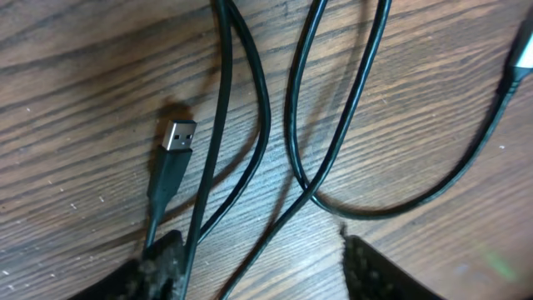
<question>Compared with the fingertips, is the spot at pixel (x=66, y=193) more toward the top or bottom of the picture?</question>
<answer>Top</answer>
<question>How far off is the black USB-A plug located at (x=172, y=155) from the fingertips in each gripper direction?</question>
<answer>Left by 1.5in, up by 0.8in, forward by 1.2in</answer>
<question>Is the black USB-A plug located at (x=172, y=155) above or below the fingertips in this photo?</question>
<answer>Above</answer>
